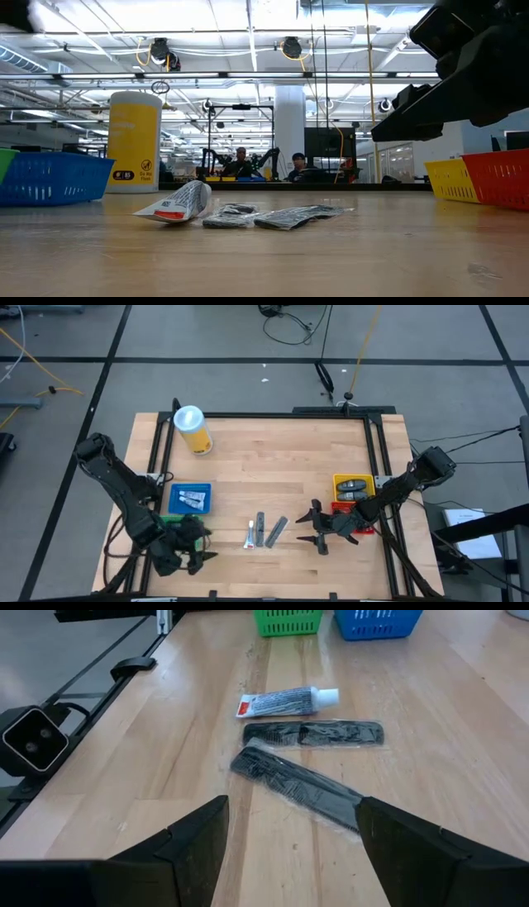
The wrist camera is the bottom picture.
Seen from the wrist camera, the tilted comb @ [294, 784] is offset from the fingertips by 13 millimetres right.
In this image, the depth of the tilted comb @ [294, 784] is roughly 206 millimetres.
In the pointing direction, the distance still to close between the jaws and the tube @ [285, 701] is 161 millimetres.
